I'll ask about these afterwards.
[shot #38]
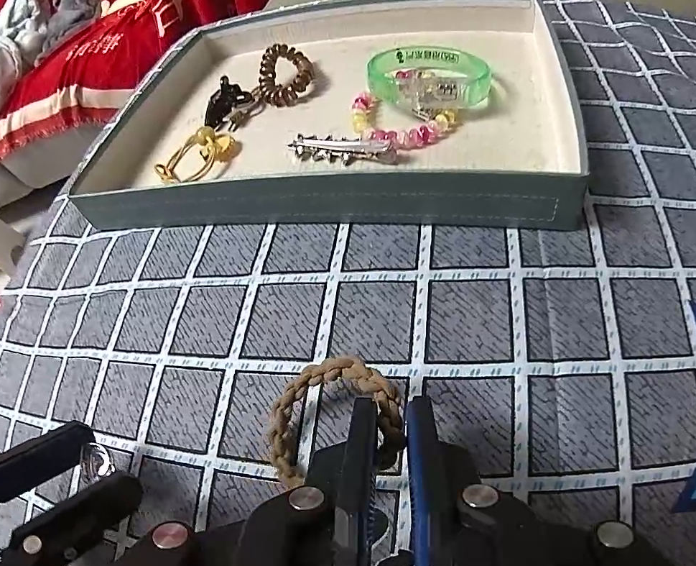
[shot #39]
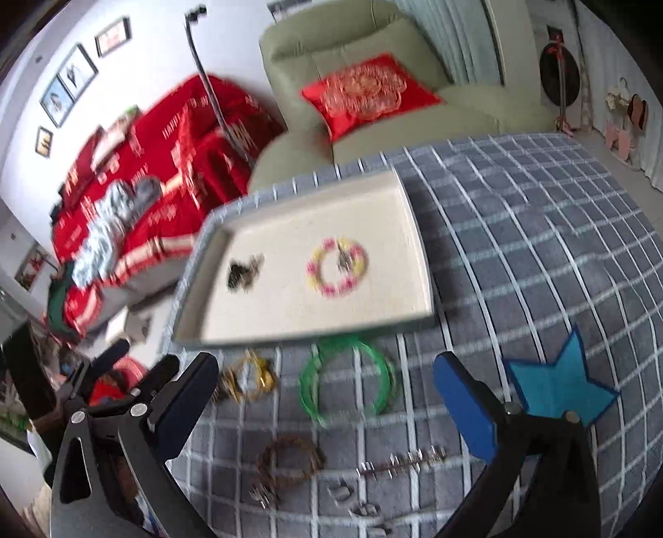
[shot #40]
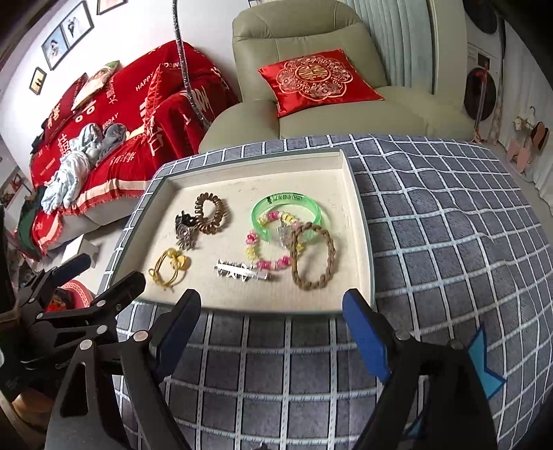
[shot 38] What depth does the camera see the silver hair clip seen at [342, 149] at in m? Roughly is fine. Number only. 0.23
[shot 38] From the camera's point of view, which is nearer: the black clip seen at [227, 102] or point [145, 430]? point [145, 430]
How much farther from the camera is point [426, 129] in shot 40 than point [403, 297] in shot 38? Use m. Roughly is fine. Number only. 0.28
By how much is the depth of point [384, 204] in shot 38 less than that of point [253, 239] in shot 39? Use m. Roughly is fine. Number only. 0.17
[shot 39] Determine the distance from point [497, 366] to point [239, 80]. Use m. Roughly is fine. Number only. 1.72
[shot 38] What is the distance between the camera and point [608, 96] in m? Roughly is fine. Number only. 0.23
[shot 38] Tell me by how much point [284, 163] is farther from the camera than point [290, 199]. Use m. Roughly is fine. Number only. 0.04
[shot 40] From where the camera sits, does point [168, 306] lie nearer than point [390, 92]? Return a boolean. true
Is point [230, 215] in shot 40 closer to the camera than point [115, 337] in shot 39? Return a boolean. true
